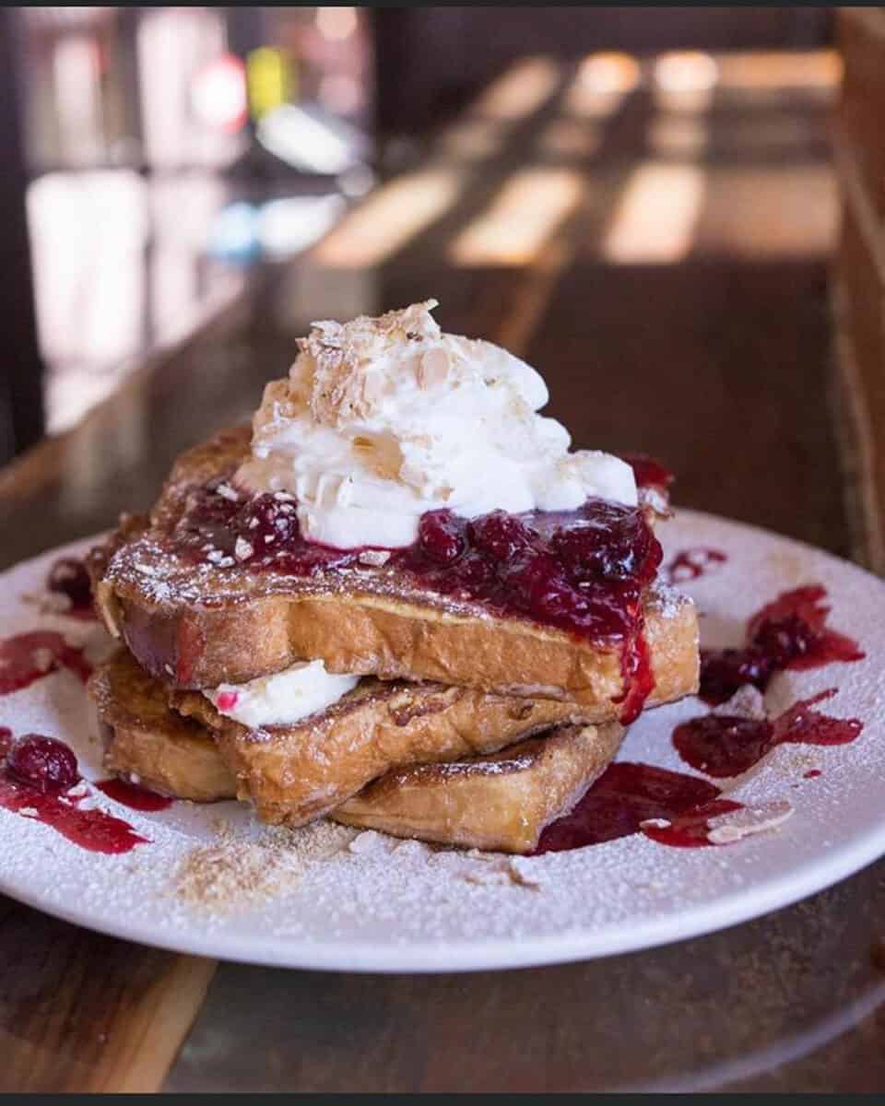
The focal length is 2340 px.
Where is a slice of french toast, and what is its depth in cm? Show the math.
Location: (348, 613)
Endpoints: (92, 564), (693, 679)
Size in the image = √((693 − 92)² + (679 − 564)²) = 612 px
True size ≈ 14.0 cm
Distance from the camera = focal length × true size / size in the image = 2340 × 14.0 / 612 = 53.5 cm
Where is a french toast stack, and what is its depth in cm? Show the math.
Location: (383, 632)
Endpoints: (96, 606), (693, 673)
Size in the image = √((693 − 96)² + (673 − 606)²) = 601 px
True size ≈ 13.8 cm
Distance from the camera = focal length × true size / size in the image = 2340 × 13.8 / 601 = 53.7 cm
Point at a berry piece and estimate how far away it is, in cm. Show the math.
Location: (42, 763)
Endpoints: (9, 752), (78, 776)
Size in the image = √((78 − 9)² + (776 − 752)²) = 73 px
True size ≈ 1.7 cm
Distance from the camera = focal length × true size / size in the image = 2340 × 1.7 / 73 = 54.5 cm
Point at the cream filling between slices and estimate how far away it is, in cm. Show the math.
Location: (281, 695)
Endpoints: (215, 708), (359, 680)
Size in the image = √((359 − 215)² + (708 − 680)²) = 147 px
True size ≈ 3.4 cm
Distance from the camera = focal length × true size / size in the image = 2340 × 3.4 / 147 = 54.1 cm
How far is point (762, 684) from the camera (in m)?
0.601
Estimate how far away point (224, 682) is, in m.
0.538
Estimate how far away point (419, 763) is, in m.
0.537
